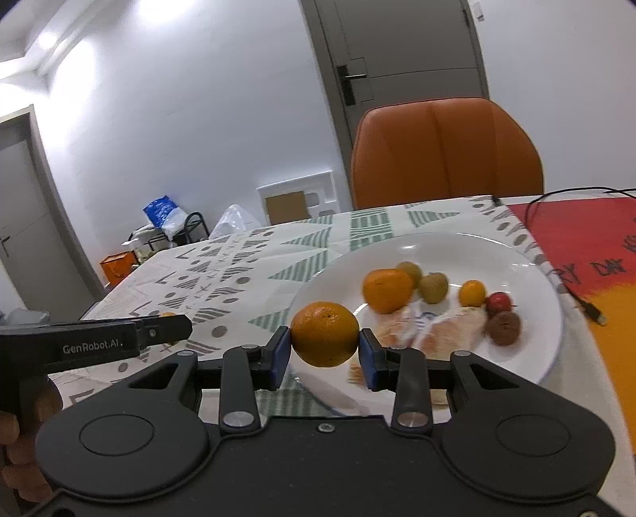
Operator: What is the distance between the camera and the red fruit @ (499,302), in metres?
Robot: 0.194m
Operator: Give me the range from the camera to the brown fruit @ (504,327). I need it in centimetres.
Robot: 17.5cm
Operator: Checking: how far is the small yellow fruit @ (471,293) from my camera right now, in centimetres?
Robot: 21.3cm
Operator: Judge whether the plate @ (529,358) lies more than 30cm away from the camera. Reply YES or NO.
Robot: NO
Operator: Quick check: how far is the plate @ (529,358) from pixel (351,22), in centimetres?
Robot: 167.7cm
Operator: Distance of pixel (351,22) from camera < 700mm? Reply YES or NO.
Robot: NO
